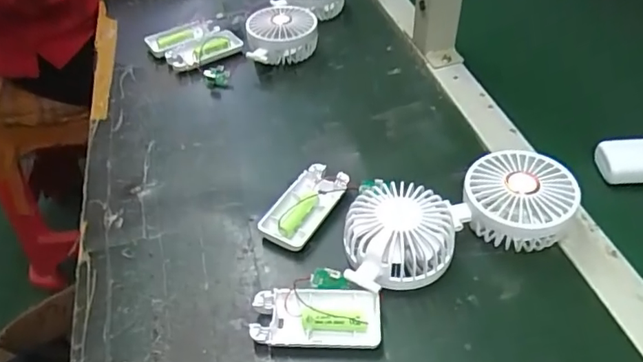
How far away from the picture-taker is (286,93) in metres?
0.613

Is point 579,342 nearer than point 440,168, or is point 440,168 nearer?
point 579,342

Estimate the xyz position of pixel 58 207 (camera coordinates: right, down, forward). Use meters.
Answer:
(-0.666, 0.066, 1.314)

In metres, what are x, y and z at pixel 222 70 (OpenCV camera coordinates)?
(-0.117, -0.130, 0.621)

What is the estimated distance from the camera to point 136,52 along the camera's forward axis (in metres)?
0.665

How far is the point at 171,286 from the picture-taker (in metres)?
0.426

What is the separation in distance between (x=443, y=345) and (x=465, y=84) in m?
0.333

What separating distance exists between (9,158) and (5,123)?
78 millimetres

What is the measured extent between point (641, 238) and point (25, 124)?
946 mm

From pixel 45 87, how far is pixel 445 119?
0.704 meters

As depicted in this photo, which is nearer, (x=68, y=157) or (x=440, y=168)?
(x=440, y=168)

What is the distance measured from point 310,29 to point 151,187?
27.2 centimetres

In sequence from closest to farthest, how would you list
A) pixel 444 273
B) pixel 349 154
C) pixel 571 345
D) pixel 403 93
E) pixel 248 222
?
pixel 571 345 < pixel 444 273 < pixel 248 222 < pixel 349 154 < pixel 403 93

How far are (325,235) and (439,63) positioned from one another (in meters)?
0.297

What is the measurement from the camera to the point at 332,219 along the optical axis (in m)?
0.468

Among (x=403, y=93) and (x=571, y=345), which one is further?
(x=403, y=93)

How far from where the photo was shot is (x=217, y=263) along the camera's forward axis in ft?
1.450

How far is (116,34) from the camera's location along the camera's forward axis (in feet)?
2.259

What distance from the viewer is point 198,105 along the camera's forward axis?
61.5 centimetres

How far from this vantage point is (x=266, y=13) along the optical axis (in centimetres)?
65.7

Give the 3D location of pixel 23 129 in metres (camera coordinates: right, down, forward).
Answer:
(-0.534, -0.092, 0.932)

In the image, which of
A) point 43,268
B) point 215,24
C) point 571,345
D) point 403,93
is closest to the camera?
point 571,345

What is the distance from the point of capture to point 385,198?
43.7 cm
